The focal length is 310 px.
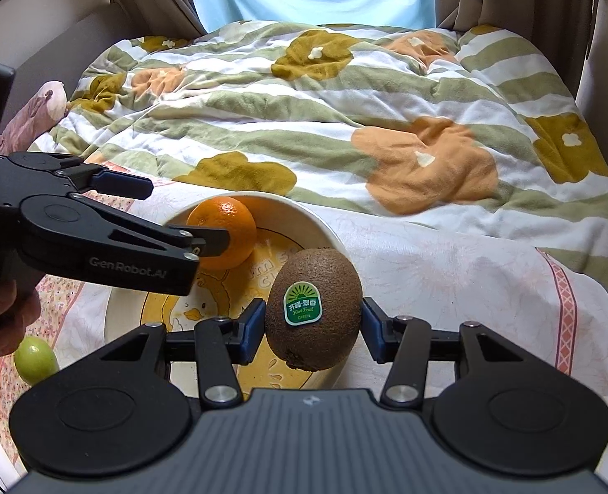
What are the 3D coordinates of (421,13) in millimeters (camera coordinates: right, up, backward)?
(480, 950, -923)

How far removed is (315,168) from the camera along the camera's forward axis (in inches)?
21.74

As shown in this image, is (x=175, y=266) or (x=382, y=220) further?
(x=382, y=220)

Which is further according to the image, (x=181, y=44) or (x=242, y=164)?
(x=181, y=44)

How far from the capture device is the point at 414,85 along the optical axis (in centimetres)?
58.1

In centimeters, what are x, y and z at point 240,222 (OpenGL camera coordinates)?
(-4.7, 1.8, -22.5)

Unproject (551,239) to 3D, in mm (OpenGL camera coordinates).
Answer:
(383, 6, -365)

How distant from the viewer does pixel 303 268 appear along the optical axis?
136 mm

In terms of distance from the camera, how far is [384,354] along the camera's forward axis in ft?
0.319

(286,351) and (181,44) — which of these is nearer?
(286,351)

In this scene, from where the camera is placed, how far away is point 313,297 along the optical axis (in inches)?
4.99

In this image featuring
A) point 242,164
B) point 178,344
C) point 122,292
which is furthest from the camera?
point 242,164

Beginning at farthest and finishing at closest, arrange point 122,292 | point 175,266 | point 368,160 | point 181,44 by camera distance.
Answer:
point 181,44 → point 368,160 → point 122,292 → point 175,266

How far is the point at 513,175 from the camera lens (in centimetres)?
45.4

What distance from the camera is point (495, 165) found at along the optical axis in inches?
18.27

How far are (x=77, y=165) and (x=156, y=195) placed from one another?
155 millimetres

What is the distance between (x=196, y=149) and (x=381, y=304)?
2.037 ft

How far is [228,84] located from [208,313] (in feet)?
2.562

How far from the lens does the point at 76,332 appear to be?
249 mm

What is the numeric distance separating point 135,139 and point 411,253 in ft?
2.879

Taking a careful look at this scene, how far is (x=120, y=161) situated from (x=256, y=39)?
0.611m

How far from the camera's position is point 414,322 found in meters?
0.098

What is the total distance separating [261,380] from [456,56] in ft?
3.253
